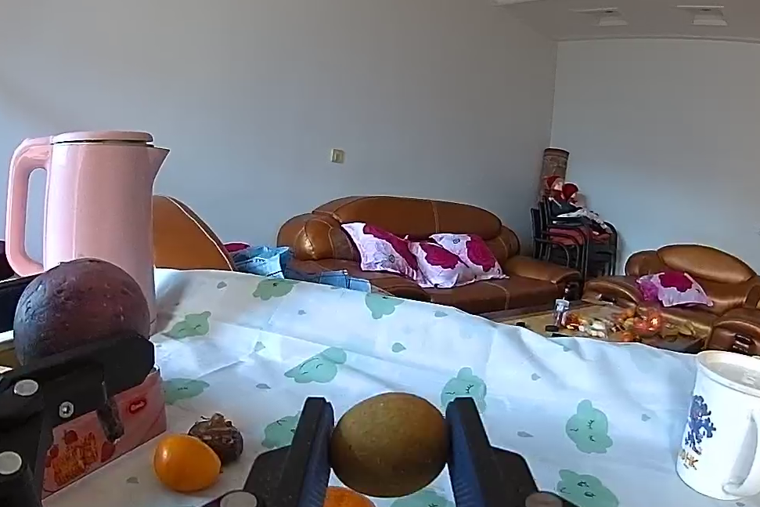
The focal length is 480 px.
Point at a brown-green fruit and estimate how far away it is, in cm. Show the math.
Position in the image: (390, 446)
Edges: (389, 392), (389, 497)
Size in the image = 497 - 392 = 105 px
Physical size ≈ 2.5 cm
Depth = focal length * physical size / size in the image = 480 * 2.5 / 105 = 11.4 cm
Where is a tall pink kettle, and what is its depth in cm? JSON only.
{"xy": [99, 191], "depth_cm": 42.7}
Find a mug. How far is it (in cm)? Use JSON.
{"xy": [742, 396], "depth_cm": 26.2}
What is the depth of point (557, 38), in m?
4.340
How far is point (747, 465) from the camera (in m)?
0.260
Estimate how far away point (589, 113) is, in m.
4.253
